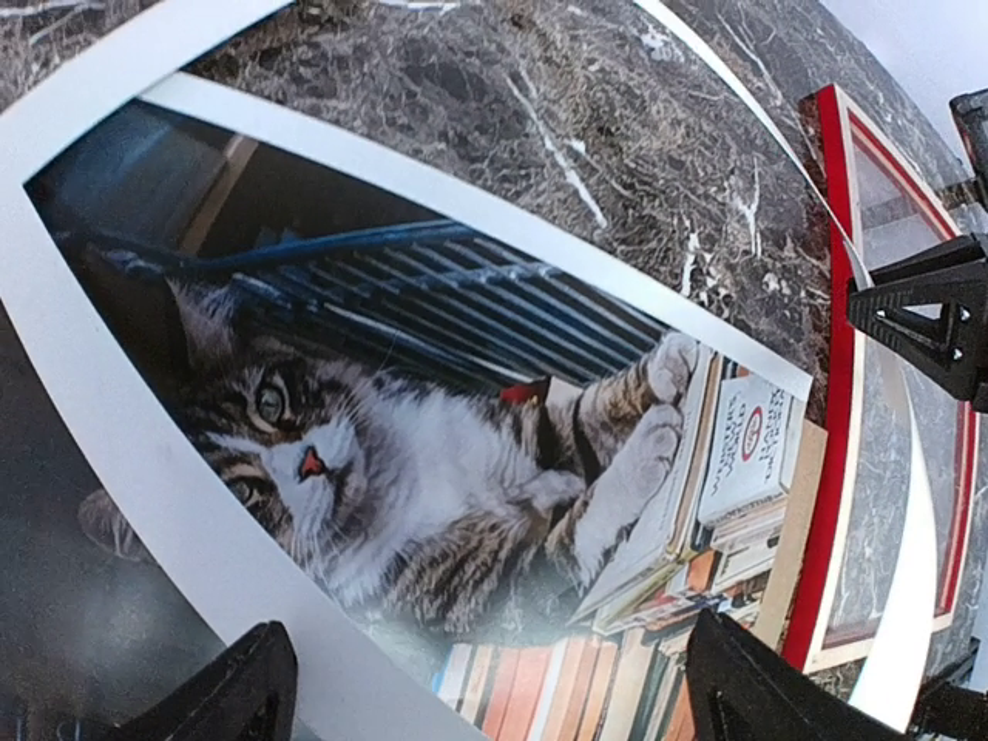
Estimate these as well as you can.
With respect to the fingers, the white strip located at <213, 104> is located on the left.
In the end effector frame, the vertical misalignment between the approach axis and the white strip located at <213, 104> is 4.4in up.
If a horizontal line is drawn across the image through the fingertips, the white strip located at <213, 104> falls above it.
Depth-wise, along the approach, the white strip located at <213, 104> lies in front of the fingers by 5.1in.
